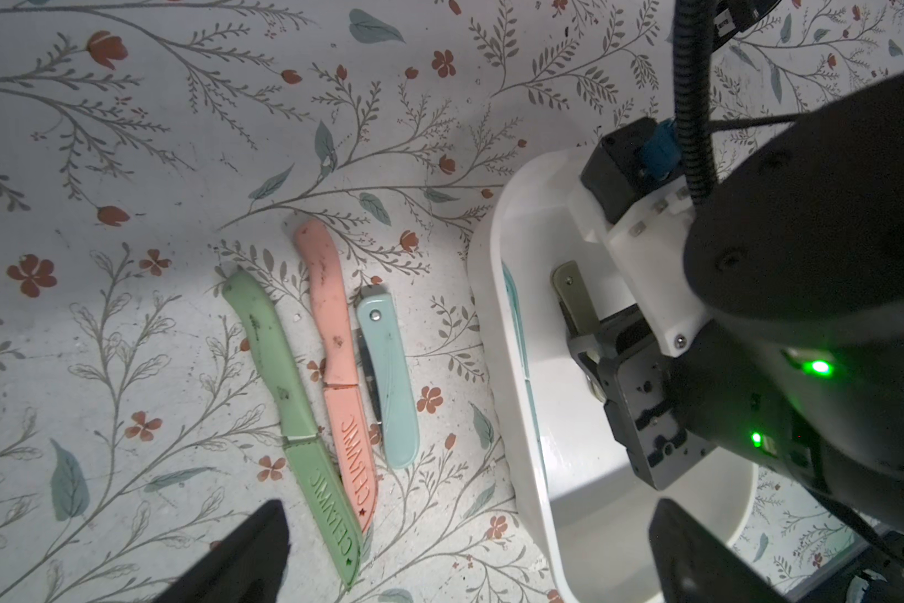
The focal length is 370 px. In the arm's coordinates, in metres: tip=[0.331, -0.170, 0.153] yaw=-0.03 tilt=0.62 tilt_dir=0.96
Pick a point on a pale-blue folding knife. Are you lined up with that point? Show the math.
Pale-blue folding knife: at (385, 378)
Spot straight below the gripper: (386, 410)
Gap right in the picture ~ -0.002 m
Gap up in the picture ~ 0.018 m
Picture right, in the arm's axes = (cos(yaw), sin(yaw)) = (cos(-0.03), sin(-0.03)) = (1.000, -0.030)
Picture up, in the arm's axes = (-sin(yaw), cos(yaw)) = (0.030, 1.000)
Move = gap right * picture right + gap up * picture up = -0.002 * (1.000, -0.030) + 0.018 * (0.030, 1.000) = (-0.001, 0.018) m
Goal = tip + move = (0.331, -0.170) + (-0.001, 0.018) = (0.330, -0.152) m
Distance to move = sqrt((-0.001)**2 + 0.018**2) = 0.018 m
Lined up (within 0.02 m)? 0.018 < 0.02, so yes
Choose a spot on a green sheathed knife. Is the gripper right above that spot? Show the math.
Green sheathed knife: at (287, 389)
Spot straight below the gripper: (386, 410)
Gap right in the picture ~ -0.052 m
Gap up in the picture ~ 0.015 m
Picture right, in the arm's axes = (cos(yaw), sin(yaw)) = (cos(-0.03), sin(-0.03)) = (1.000, -0.030)
Picture up, in the arm's axes = (-sin(yaw), cos(yaw)) = (0.030, 1.000)
Move = gap right * picture right + gap up * picture up = -0.052 * (1.000, -0.030) + 0.015 * (0.030, 1.000) = (-0.052, 0.017) m
Goal = tip + move = (0.331, -0.170) + (-0.052, 0.017) = (0.279, -0.153) m
Distance to move = sqrt((-0.052)**2 + 0.017**2) = 0.055 m
Lined up (within 0.02 m)? 0.055 >= 0.02, so no
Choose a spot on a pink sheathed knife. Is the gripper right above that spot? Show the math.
Pink sheathed knife: at (333, 344)
Spot straight below the gripper: (386, 410)
Gap right in the picture ~ -0.029 m
Gap up in the picture ~ 0.037 m
Picture right, in the arm's axes = (cos(yaw), sin(yaw)) = (cos(-0.03), sin(-0.03)) = (1.000, -0.030)
Picture up, in the arm's axes = (-sin(yaw), cos(yaw)) = (0.030, 1.000)
Move = gap right * picture right + gap up * picture up = -0.029 * (1.000, -0.030) + 0.037 * (0.030, 1.000) = (-0.028, 0.038) m
Goal = tip + move = (0.331, -0.170) + (-0.028, 0.038) = (0.303, -0.132) m
Distance to move = sqrt((-0.028)**2 + 0.038**2) = 0.047 m
Lined up (within 0.02 m)? 0.047 >= 0.02, so no
